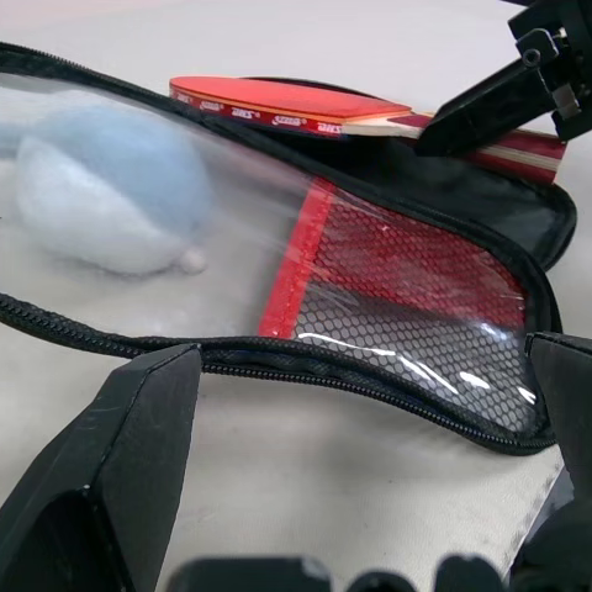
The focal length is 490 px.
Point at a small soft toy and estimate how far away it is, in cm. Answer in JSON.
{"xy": [114, 188], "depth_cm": 18.1}
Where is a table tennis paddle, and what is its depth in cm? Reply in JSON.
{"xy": [291, 107], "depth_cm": 25.1}
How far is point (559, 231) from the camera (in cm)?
25.8
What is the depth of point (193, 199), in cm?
20.4
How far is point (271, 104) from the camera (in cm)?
25.1
